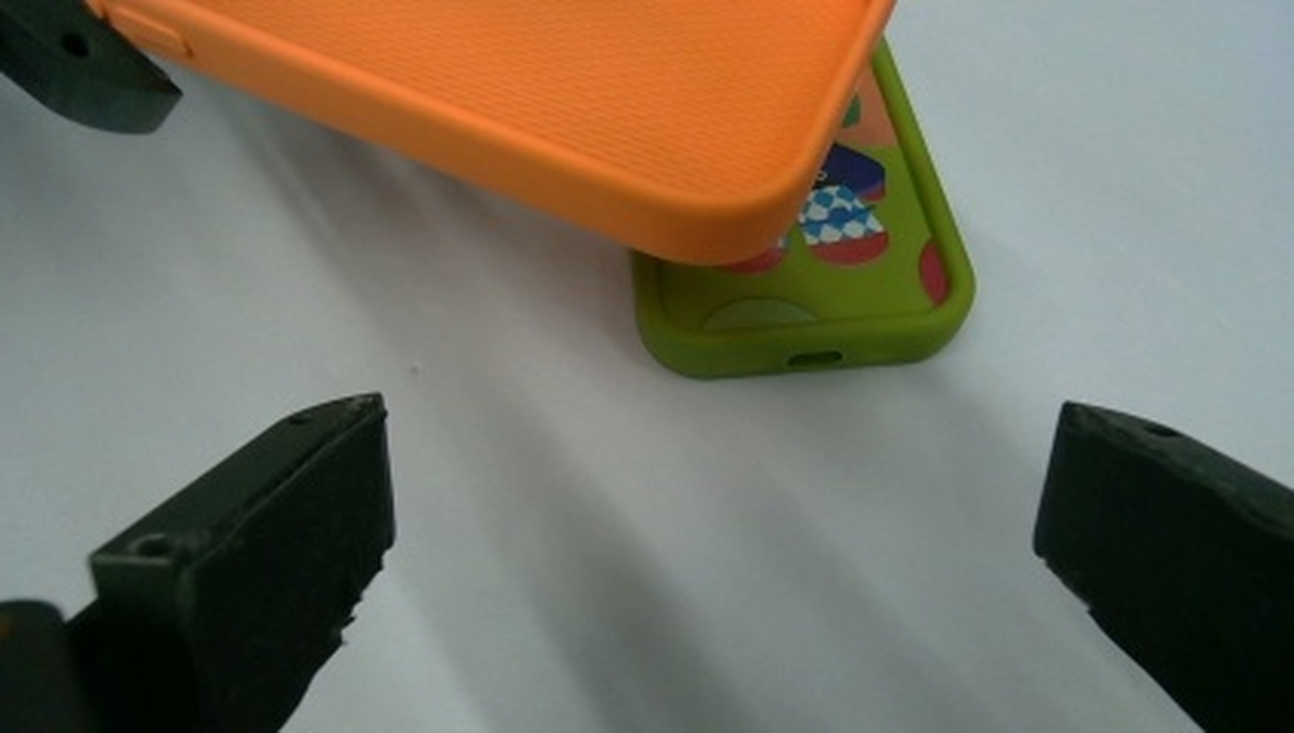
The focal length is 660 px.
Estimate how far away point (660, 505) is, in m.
0.14
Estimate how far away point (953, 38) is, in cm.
19.7
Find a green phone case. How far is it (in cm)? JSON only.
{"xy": [849, 297], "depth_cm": 14.6}
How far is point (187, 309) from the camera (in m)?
0.17
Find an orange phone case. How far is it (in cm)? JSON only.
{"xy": [639, 114], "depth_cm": 10.0}
